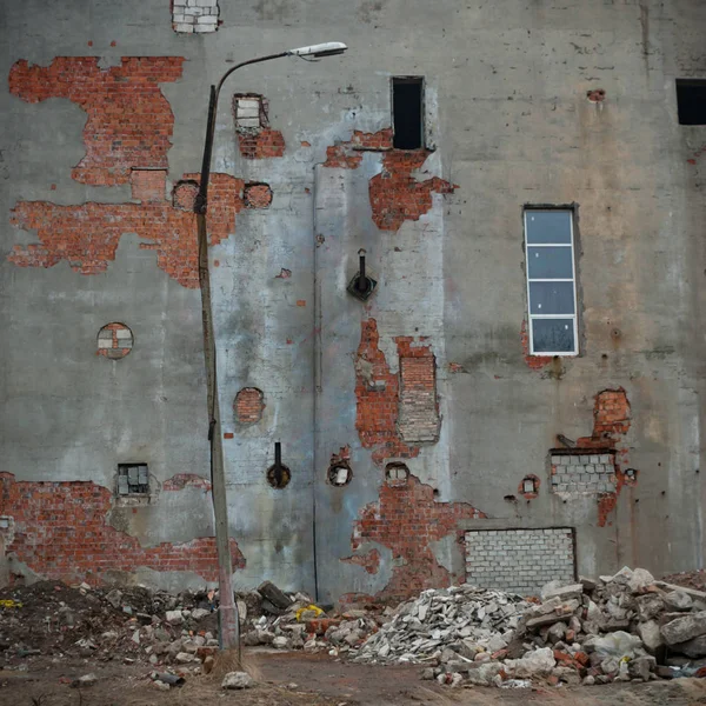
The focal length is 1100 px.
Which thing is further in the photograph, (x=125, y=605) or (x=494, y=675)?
(x=125, y=605)

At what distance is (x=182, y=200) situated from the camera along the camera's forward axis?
18000mm

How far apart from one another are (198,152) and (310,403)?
4.52 m

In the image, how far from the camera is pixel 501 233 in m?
18.1

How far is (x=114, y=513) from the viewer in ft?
56.5

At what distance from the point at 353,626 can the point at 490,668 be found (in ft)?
11.6

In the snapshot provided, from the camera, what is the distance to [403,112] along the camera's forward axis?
1884cm

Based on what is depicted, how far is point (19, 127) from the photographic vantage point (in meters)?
18.0

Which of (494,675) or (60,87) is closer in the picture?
(494,675)

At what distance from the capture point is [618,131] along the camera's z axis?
18.4 meters

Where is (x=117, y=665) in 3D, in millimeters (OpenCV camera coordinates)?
(-2987, 3956, 13938)

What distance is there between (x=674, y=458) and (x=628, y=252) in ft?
11.3

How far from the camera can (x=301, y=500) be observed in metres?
17.4

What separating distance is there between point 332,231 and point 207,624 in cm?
642

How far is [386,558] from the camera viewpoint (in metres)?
17.2

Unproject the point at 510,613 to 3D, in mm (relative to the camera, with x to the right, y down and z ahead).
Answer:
(2009, 3333, 14078)

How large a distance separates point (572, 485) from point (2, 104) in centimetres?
1115

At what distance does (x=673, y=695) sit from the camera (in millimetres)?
11164

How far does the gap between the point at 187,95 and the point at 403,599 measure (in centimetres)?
884

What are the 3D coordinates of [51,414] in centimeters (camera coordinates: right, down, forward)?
(-478, 98, 1742)
